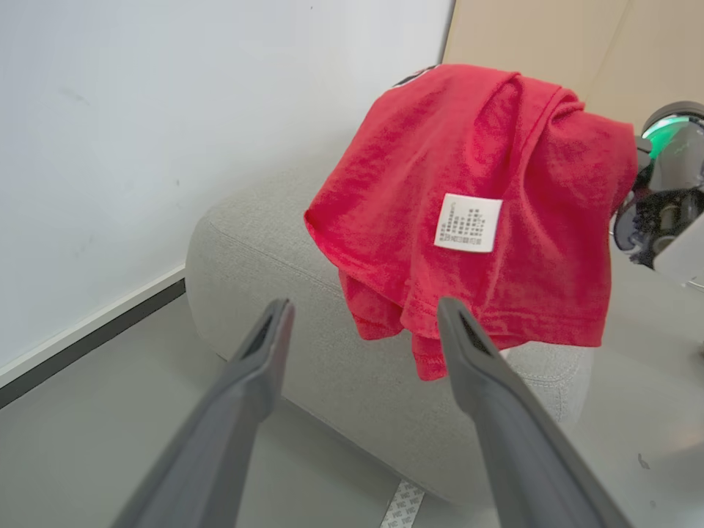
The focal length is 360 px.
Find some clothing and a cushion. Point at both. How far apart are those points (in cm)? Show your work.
Clothing: at (474, 183), depth ≈ 18.1 cm
Cushion: at (268, 249), depth ≈ 45.7 cm
Difference in the image plane ≈ 17.2 cm
Depth difference = 45.7 - 18.1 = 27.6 cm
Distance = √(difference in the image plane² + depth difference²) = √(17.2² + 27.6²) = 32.5 cm
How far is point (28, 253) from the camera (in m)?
0.521
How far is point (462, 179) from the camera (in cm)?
18.2
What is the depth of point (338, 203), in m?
0.253
